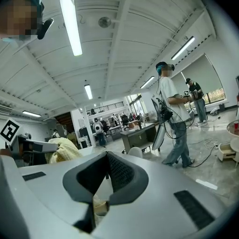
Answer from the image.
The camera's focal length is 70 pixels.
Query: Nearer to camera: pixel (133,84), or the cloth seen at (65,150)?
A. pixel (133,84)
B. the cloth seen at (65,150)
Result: B.
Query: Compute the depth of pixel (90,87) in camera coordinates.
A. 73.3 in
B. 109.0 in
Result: B.
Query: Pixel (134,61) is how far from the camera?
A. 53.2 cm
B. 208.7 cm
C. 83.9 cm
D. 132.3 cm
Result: B.
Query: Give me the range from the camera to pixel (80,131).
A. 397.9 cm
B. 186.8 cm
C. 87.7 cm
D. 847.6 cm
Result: A.
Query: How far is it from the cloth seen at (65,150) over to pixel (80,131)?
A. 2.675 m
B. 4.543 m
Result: B.
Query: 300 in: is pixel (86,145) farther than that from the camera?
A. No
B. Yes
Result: A.
